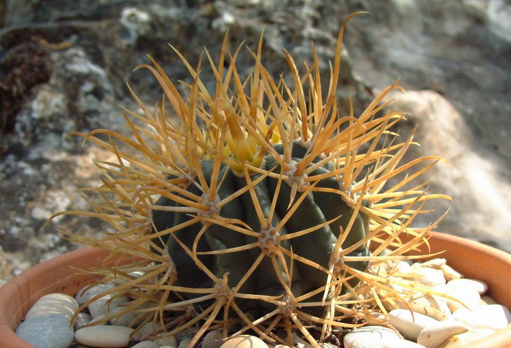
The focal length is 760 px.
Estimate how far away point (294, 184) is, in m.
0.295
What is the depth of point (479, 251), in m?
0.382
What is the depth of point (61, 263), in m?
0.384
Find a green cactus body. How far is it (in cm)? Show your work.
Location: (248, 215)
Edge pixels: (166, 242), (364, 223)
Size in the image = √((364 − 166)² + (242 − 223)²) = 199 px
True size ≈ 7.9 cm
Depth = focal length × true size / size in the image = 760 × 7.9 / 199 = 30.2 cm
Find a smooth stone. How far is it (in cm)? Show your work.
Location: (53, 306)
Edge pixels: (28, 310), (77, 302)
Size in the image = √((77 − 28)² + (310 − 302)²) = 50 px
True size ≈ 2.3 cm
Depth = focal length × true size / size in the image = 760 × 2.3 / 50 = 35.0 cm
